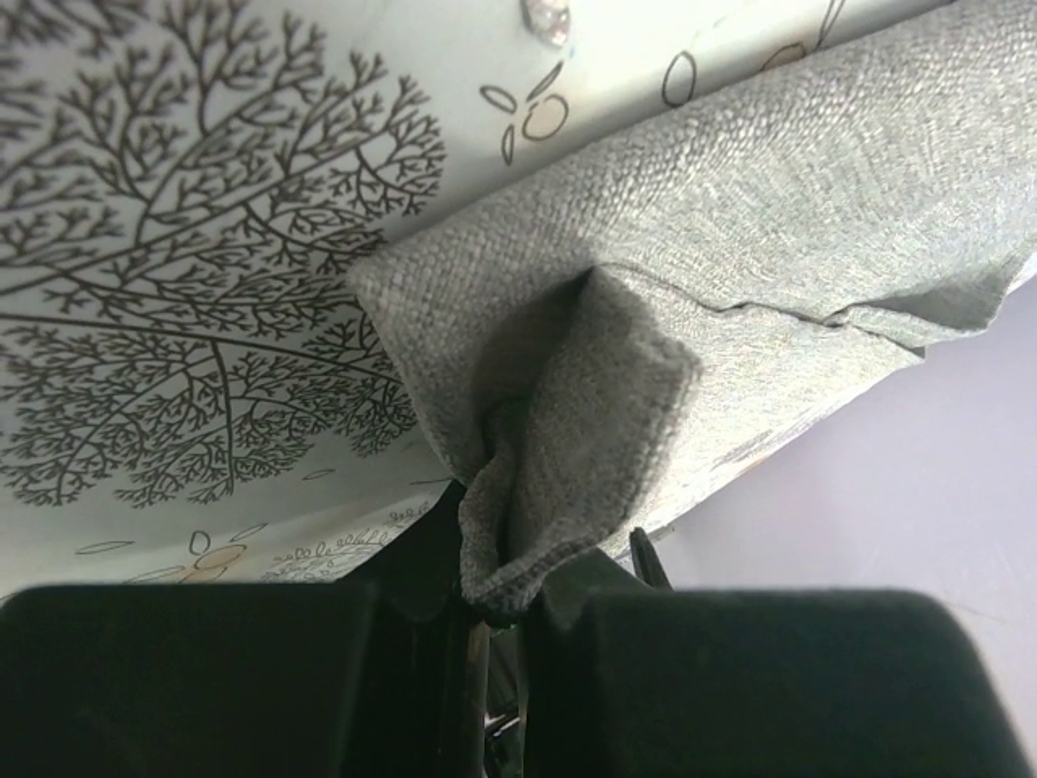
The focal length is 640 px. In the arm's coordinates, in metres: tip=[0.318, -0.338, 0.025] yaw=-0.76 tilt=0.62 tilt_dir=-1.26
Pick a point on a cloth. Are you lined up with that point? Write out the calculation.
Cloth: at (762, 250)
Going straight down, the gripper lands at: (490, 457)
Gap right in the image ≈ 0.052 m
Gap up in the image ≈ 0.053 m
Image right, in the arm's axes = (cos(yaw), sin(yaw)) = (cos(-0.76), sin(-0.76)) = (0.725, -0.689)
Image up, in the arm's axes = (-sin(yaw), cos(yaw)) = (0.689, 0.725)
Move = gap right × image right + gap up × image up = 0.052 × (0.725, -0.689) + 0.053 × (0.689, 0.725) = (0.074, 0.003) m
Target = tip + move = (0.318, -0.338) + (0.074, 0.003) = (0.392, -0.335) m
Distance to move = √(0.074² + 0.003²) = 0.074 m
Lined up (within 0.02 m)? 0.074 ≥ 0.02, so no
